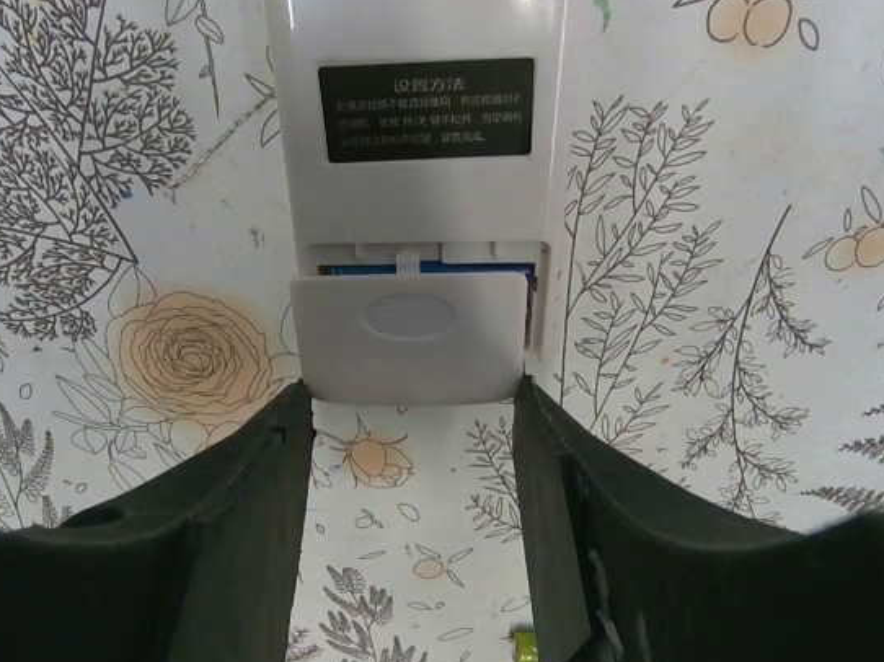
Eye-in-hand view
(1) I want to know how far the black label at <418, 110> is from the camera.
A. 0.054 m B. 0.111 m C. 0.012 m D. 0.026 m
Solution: B.
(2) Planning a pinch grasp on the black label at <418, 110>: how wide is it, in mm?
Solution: 16 mm
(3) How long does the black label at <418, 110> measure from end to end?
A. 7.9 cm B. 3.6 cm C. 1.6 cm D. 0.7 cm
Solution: B.
